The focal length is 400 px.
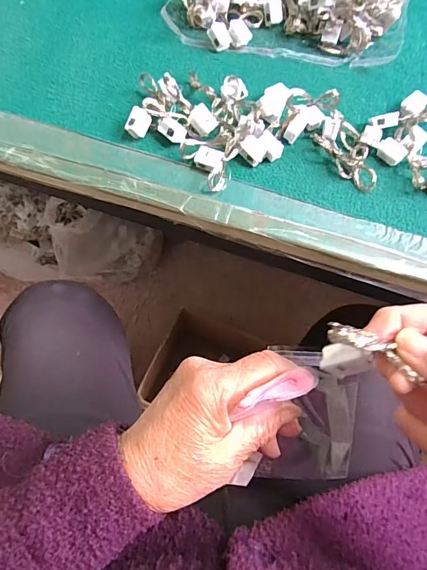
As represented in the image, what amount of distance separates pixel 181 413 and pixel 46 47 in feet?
1.552

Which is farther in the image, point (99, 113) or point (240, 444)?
point (99, 113)

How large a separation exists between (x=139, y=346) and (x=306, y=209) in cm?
63.3

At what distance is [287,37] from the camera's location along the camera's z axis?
1.653 feet

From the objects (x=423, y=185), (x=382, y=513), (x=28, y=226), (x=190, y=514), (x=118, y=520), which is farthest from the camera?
(x=28, y=226)

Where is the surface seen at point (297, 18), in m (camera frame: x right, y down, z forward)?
(0.103, -0.326, 0.488)

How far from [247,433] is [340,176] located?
290 millimetres

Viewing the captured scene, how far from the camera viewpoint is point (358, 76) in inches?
18.81

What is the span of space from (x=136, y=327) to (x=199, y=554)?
711mm

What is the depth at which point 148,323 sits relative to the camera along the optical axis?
0.945 m

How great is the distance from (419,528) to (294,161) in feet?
1.190

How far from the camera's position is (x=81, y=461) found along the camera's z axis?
0.226 m

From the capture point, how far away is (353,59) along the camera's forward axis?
0.485 m

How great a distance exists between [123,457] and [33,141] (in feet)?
1.119

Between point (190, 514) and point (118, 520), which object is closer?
point (118, 520)

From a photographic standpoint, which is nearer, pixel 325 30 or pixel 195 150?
pixel 195 150

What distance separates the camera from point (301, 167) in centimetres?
41.8

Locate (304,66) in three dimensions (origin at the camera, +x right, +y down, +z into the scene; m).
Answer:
(0.111, -0.265, 0.483)

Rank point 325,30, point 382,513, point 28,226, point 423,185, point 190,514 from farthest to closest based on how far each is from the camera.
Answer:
point 28,226 → point 325,30 → point 423,185 → point 382,513 → point 190,514

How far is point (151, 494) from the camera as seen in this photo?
0.704 ft

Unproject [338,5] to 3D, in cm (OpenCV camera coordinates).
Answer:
(15.0, -33.5, 47.7)

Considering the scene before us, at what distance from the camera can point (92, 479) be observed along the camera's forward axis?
8.53 inches

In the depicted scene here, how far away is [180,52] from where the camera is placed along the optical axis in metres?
0.482
